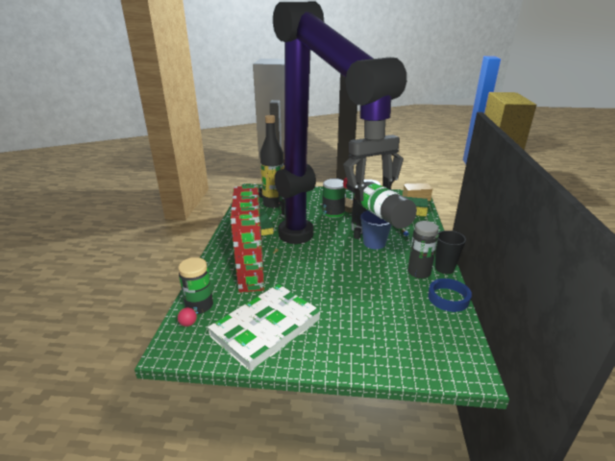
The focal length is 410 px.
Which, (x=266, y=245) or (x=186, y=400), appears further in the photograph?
(x=186, y=400)

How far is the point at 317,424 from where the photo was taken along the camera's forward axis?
4.484ft

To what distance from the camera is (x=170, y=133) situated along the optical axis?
91.07 inches

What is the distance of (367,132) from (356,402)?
1021 millimetres

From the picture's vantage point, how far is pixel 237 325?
859 millimetres

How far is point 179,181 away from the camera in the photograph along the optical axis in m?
2.459

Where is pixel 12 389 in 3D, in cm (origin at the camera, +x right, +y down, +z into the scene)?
(-108.4, 58.3, 149.2)

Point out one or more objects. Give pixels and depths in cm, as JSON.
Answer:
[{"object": "can", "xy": [333, 198], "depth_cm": 127.8}, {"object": "jar", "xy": [423, 249], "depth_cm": 98.9}, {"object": "cup", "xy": [373, 231], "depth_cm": 112.3}, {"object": "bottle", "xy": [270, 163], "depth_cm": 130.2}]

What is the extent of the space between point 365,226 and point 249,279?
36.1 centimetres

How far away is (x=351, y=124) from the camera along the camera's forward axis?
2864 millimetres

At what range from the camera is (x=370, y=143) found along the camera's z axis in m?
0.819

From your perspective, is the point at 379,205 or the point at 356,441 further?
the point at 356,441

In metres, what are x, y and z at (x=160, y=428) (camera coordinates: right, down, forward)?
(-0.489, 0.661, 1.356)

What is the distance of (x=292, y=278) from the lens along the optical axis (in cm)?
104.3

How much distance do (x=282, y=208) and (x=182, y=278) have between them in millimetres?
493

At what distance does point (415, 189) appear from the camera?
4.599 ft

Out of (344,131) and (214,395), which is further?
(344,131)

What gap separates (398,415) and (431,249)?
71.7 centimetres
